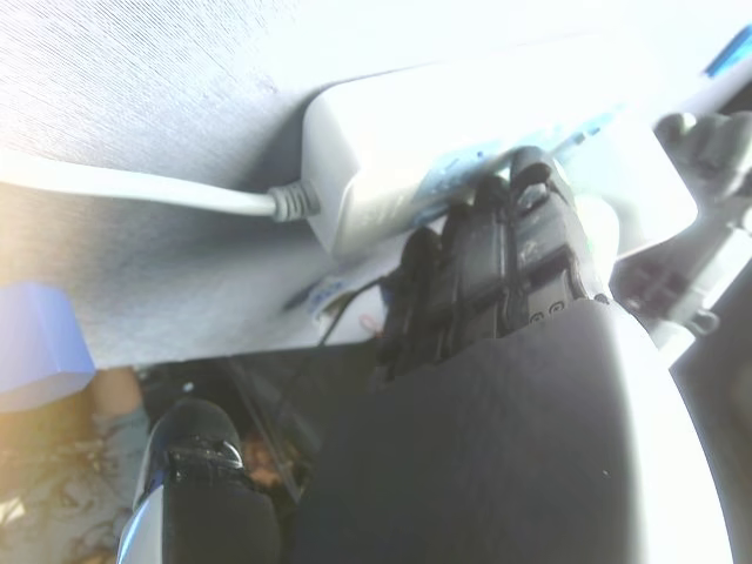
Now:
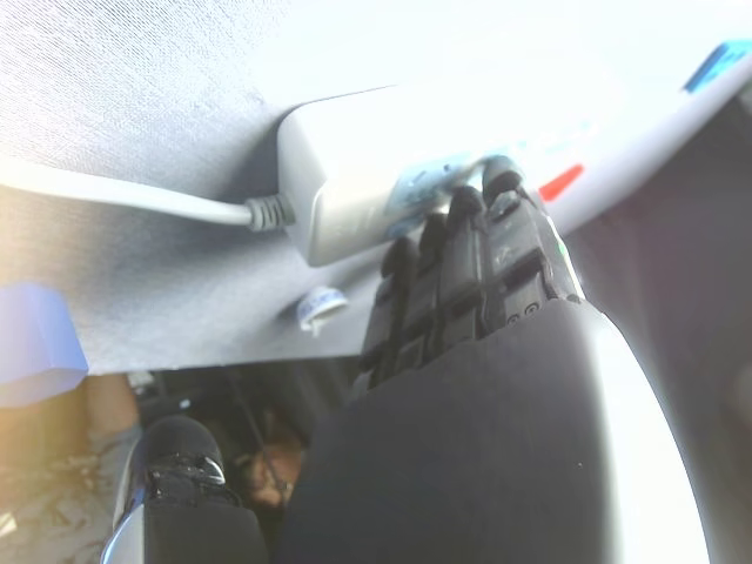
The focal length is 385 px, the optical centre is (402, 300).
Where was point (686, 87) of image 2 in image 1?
[707, 71]
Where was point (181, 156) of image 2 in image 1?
[189, 150]
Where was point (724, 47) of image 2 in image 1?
[748, 30]
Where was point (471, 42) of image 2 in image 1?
[497, 24]
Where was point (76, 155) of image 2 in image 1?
[77, 150]
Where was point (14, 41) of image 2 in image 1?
[6, 27]
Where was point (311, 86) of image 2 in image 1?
[328, 73]
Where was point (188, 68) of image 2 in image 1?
[197, 55]
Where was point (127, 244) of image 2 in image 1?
[132, 241]
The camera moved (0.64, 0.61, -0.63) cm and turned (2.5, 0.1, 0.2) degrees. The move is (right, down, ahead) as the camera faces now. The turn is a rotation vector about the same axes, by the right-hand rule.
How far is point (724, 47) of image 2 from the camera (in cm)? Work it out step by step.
In image 1: (748, 30)
Lens distortion: too large to triangulate
Estimated depth ≈ 27.4 cm
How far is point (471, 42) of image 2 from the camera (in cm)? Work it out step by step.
In image 1: (497, 24)
Lens distortion: small
Corrected for the turn = (497, 24) rotated by (-2.5, -0.1, -0.2) degrees = (493, 48)
Disparity in x = 493 - 471 = 22 px
Pixels from centre = 493 - 402 = 91 px
Depth = (focal length * move right - pixels from centre * move ahead) / disparity = (385 * 0.64 - 91 * (-0.63)) / 22 = (246.4 - (-57.33)) / 22 = 303.73 / 22 = 13.8 cm
